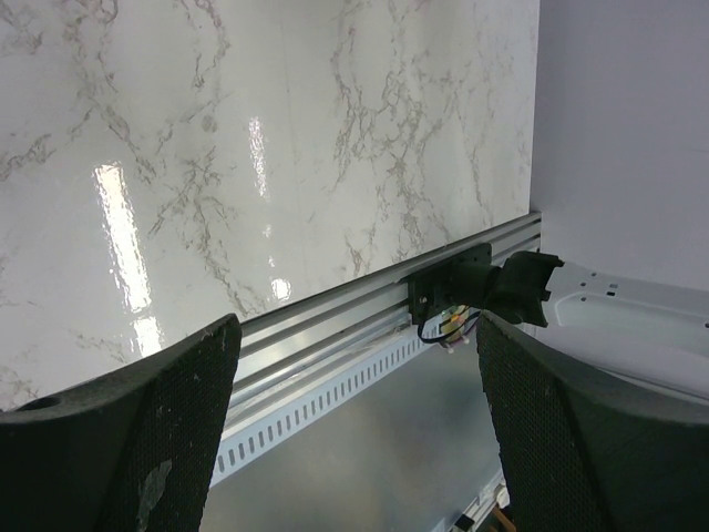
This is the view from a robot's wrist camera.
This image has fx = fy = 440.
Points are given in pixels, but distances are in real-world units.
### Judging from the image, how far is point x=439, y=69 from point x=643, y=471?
54.3 cm.

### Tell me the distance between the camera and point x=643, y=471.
6.1 cm.

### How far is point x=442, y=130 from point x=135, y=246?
39.4 cm.

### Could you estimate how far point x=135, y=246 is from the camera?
31.1 cm.

